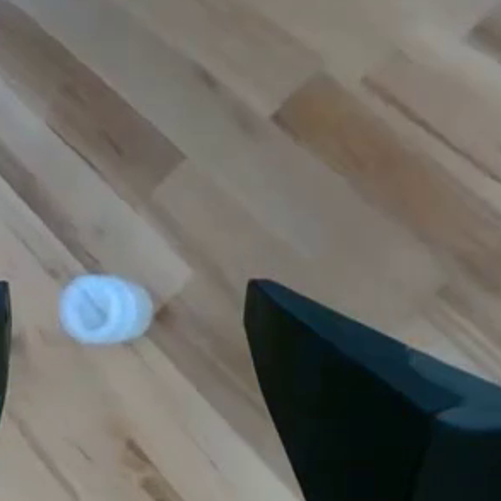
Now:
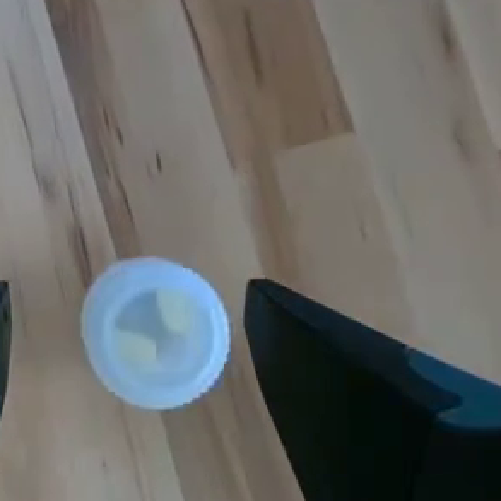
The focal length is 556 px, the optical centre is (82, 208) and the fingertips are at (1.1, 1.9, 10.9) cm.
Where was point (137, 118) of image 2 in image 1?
[77, 214]
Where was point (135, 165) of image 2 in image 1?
[89, 239]
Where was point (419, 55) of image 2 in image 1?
[199, 98]
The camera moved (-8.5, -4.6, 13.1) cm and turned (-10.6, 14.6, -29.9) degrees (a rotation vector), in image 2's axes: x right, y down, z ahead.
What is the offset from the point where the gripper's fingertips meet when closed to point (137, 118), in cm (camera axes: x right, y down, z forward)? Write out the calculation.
Match in image 1: (77, 214)
Lens distortion: small
Corrected for the turn = (77, 214) rotated by (10.6, -14.6, 29.9) degrees = (-38, 72)
Shift in x = -38 − 137 = -175 px
Pixels from centre = -38 − 82 = -120 px
Depth = (focal length × move right − pixels from centre × move ahead) / shift = (556 × (-8.5) − (-120) × 13.1) / (-175) = (-4726 − (-1572)) / (-175) = -3154 / (-175) = 18.0 cm
Right of the camera = (x − centre x) × depth / focal length = (137 − 82) × 18.0 / 556 = 1.8 cm
Down from the camera = (y − centre y) × depth / focal length = (118 − 208) × 18.0 / 556 = -2.9 cm
Offset = (right, down, depth) − fingertips = (1.8, -2.9, 18.0) − (1.1, 1.9, 10.9) = (0.7, -4.8, 7.1) cm
Between the fingers? no
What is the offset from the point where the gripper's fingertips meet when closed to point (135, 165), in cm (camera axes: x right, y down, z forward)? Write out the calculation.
Match in image 1: (89, 239)
Lens distortion: small
Corrected for the turn = (89, 239) rotated by (10.6, -14.6, 29.9) degrees = (-40, 101)
Shift in x = -40 − 135 = -175 px
Pixels from centre = -40 − 82 = -122 px
Depth = (focal length × move right − pixels from centre × move ahead) / shift = (556 × (-8.5) − (-122) × 13.1) / (-175) = (-4726 − (-1598.2)) / (-175) = -3127.8 / (-175) = 17.9 cm
Right of the camera = (x − centre x) × depth / focal length = (135 − 82) × 17.9 / 556 = 1.7 cm
Down from the camera = (y − centre y) × depth / focal length = (165 − 208) × 17.9 / 556 = -1.4 cm
Offset = (right, down, depth) − fingertips = (1.7, -1.4, 17.9) − (1.1, 1.9, 10.9) = (0.6, -3.3, 7.0) cm
Between the fingers? no
